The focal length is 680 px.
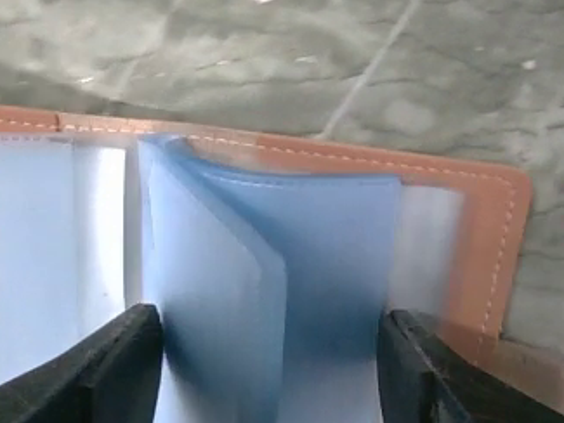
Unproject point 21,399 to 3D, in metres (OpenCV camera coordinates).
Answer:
(-0.035, 0.025, 0.091)

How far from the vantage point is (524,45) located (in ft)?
0.441

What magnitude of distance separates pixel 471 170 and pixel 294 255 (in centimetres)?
4.2

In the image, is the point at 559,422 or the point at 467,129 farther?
the point at 467,129

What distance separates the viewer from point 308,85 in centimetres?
14.4

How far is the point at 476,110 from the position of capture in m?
0.140

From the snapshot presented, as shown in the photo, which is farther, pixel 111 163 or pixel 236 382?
pixel 111 163

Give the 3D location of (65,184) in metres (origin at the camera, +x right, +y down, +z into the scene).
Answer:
(-0.049, -0.006, 0.157)

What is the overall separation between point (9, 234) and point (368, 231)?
83 mm

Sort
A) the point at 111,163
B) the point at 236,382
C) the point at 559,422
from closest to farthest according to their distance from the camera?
the point at 559,422 < the point at 236,382 < the point at 111,163

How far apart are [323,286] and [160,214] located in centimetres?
3.9

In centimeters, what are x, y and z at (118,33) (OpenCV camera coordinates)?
(-3.4, -3.8, 14.6)

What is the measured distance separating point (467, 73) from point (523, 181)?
0.085 feet

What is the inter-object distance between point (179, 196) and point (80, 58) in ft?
0.125

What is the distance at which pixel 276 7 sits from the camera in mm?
139

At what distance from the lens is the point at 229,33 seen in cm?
14.3

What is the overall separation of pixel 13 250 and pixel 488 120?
111mm

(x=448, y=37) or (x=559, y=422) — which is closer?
(x=559, y=422)

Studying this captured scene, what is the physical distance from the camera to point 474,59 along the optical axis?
0.137 m

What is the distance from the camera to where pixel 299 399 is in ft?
0.510

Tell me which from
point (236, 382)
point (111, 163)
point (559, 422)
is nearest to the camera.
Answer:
point (559, 422)

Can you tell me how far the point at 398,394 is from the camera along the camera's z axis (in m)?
0.125

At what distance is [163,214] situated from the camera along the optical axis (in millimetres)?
148
